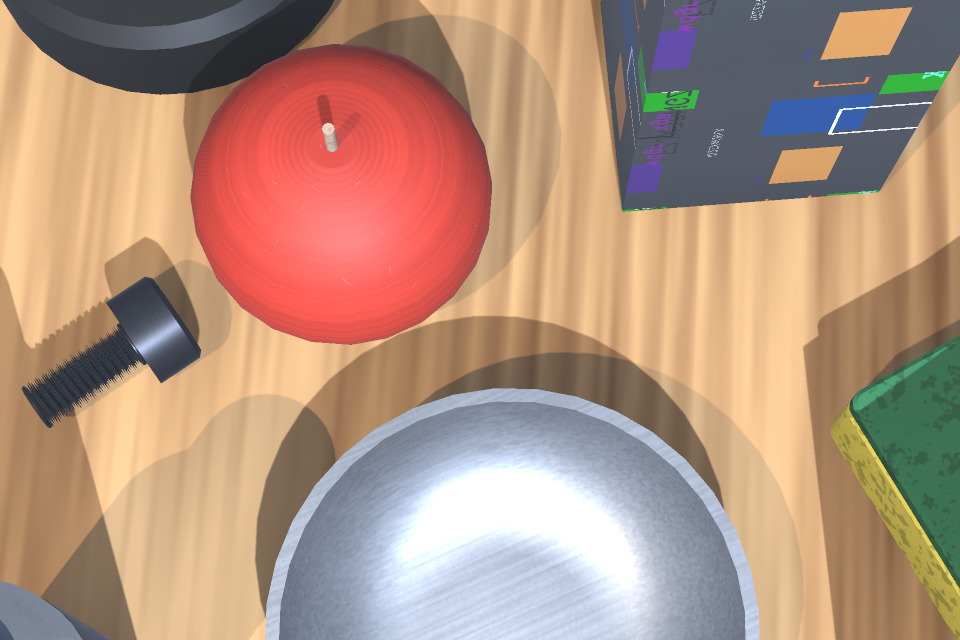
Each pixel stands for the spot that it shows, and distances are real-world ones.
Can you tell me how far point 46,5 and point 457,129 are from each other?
0.340 feet

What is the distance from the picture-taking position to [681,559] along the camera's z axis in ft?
1.422

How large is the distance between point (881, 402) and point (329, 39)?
164 mm

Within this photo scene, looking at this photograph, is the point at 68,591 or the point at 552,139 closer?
the point at 68,591

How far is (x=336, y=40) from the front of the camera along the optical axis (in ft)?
1.581

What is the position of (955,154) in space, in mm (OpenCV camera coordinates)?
(116, -41, 473)

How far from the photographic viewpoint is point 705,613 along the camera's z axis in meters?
0.428

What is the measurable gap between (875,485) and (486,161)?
0.115 meters

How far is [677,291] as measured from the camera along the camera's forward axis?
1.522 ft

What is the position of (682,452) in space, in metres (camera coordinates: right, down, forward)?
(0.047, 0.031, 0.453)

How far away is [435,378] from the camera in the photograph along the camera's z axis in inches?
18.04

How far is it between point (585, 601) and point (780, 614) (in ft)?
0.148

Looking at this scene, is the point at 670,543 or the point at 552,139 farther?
the point at 552,139

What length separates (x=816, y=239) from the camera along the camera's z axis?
18.40 inches

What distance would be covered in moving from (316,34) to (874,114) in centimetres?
14.4

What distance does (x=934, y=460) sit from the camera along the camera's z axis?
42.1cm

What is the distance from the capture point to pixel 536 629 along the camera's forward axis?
0.438 meters

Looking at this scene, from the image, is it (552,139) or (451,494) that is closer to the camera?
(451,494)

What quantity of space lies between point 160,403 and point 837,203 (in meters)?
0.170

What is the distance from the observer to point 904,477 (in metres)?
0.420

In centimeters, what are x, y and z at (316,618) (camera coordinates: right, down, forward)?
(-3.6, 6.6, 42.8)
